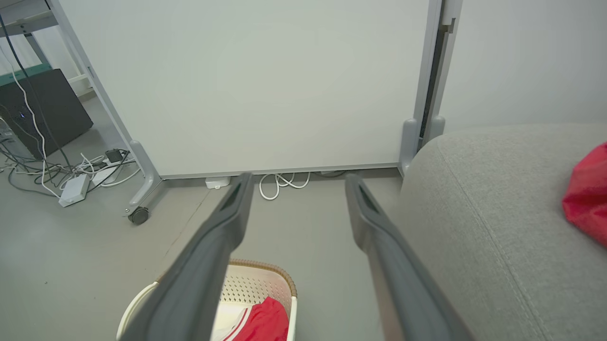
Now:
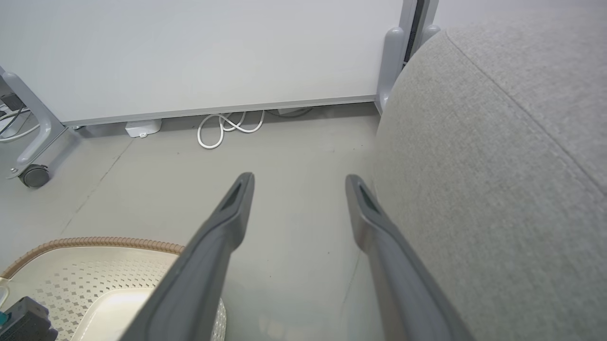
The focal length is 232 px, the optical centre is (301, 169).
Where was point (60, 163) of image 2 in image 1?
[155, 206]
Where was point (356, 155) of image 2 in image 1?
[384, 209]
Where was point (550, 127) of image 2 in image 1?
[473, 203]
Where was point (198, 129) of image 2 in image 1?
[259, 184]
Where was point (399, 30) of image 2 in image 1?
[413, 120]
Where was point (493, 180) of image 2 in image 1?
[451, 226]
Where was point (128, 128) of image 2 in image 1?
[207, 181]
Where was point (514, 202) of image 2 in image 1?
[458, 235]
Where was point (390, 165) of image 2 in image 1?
[408, 218]
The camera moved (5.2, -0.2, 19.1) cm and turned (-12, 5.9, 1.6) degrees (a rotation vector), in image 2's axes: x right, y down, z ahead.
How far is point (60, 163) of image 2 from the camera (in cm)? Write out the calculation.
Match in image 1: (155, 206)
Lens distortion: too large to triangulate
Depth ≈ 65.2 cm
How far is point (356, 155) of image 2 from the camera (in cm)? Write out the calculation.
Match in image 1: (384, 209)
Lens distortion: small
Corrected for the turn = (384, 209) rotated by (12, -5.9, -1.6) degrees = (357, 158)
Parallax in y = 158 - 155 = 3 px, too small to triangulate
Depth ≈ 58.5 cm
